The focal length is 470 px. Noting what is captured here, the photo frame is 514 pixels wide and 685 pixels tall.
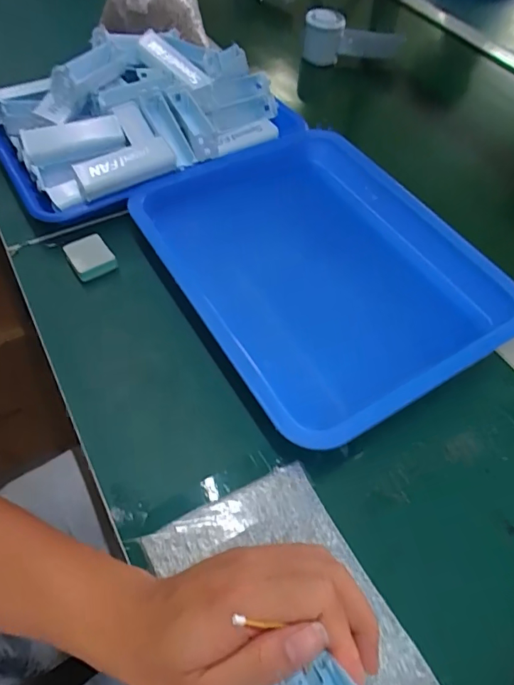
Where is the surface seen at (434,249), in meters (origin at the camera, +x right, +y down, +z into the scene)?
(0.182, -0.096, 0.479)

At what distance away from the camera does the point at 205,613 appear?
0.754 feet

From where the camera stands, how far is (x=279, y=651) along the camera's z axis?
21.6 cm

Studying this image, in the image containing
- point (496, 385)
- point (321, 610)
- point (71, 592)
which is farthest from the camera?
point (496, 385)

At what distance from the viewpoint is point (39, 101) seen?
549 mm

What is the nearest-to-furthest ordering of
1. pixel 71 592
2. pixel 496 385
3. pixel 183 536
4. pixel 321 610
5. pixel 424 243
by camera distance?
1. pixel 321 610
2. pixel 71 592
3. pixel 183 536
4. pixel 496 385
5. pixel 424 243

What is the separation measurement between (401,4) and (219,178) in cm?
78.9

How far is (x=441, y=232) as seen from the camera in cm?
47.3

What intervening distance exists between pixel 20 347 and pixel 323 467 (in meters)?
0.689

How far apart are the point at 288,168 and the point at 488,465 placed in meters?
0.352

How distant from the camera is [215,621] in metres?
0.226

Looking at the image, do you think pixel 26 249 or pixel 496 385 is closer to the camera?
pixel 496 385

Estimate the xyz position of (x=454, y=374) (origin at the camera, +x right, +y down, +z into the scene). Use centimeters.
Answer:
(15.7, 2.6, 37.1)

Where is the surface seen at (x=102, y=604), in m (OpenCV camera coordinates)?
(-0.087, 0.148, 0.264)

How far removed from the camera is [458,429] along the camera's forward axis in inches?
14.30

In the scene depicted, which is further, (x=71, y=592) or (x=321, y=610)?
(x=71, y=592)

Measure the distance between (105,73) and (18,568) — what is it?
561 millimetres

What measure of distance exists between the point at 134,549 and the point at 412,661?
189 millimetres

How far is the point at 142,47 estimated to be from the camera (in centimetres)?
61.6

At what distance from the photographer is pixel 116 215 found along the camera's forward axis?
1.678 feet

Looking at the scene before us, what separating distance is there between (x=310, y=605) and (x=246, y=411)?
17.8 cm

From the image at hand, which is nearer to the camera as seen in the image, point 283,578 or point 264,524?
point 283,578

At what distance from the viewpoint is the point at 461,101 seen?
174.8cm
